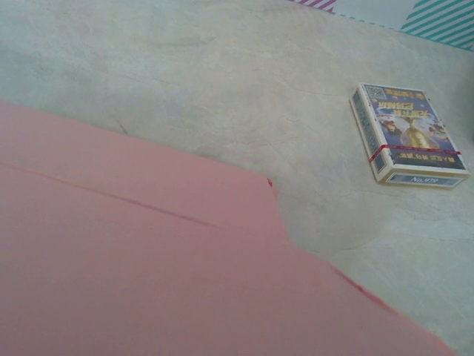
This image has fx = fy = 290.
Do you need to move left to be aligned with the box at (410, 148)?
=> No
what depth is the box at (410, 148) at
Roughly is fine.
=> 20cm
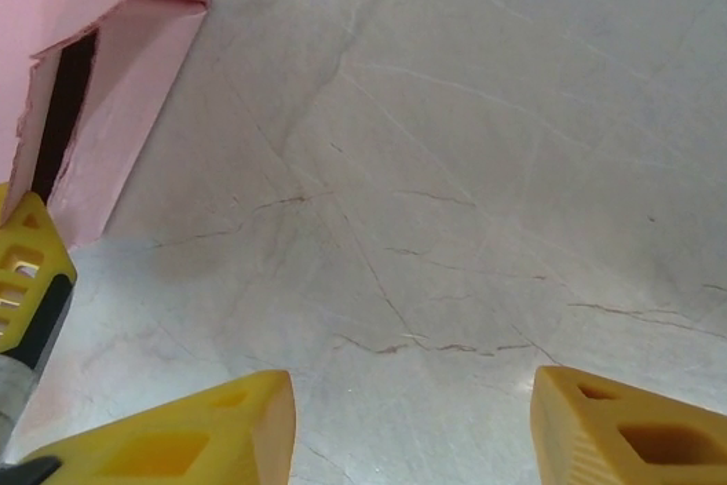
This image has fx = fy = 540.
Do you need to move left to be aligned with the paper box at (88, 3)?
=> Yes
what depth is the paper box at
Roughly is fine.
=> 15cm
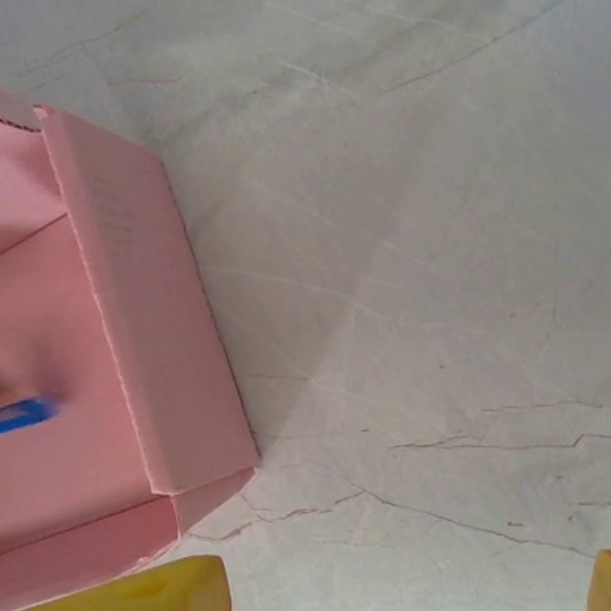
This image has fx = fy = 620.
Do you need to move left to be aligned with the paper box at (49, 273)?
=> Yes
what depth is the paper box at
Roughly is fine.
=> 21cm
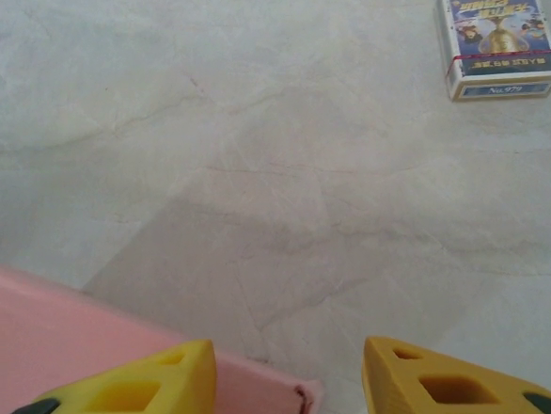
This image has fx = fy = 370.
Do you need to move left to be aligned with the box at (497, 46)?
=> No
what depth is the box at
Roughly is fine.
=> 23cm
